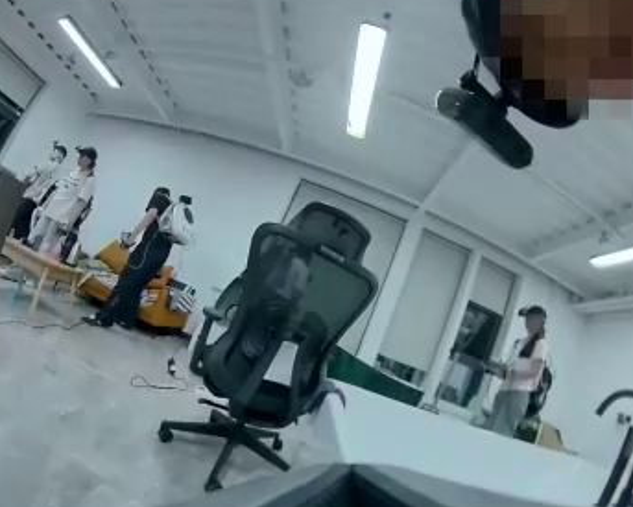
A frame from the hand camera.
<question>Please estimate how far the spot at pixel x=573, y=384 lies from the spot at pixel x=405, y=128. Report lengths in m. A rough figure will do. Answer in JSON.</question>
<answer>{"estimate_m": 4.1}</answer>
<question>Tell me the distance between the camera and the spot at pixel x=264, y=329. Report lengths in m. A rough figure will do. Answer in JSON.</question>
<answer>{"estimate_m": 1.0}</answer>
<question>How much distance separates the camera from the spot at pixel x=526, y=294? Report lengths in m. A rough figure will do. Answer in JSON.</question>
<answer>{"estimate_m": 3.2}</answer>
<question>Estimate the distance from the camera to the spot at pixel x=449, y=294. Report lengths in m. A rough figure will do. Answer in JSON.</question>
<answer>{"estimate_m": 3.4}</answer>
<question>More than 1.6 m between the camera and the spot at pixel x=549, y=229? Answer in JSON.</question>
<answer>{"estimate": true}</answer>
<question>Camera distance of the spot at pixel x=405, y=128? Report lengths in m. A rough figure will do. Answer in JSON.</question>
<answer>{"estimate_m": 2.7}</answer>
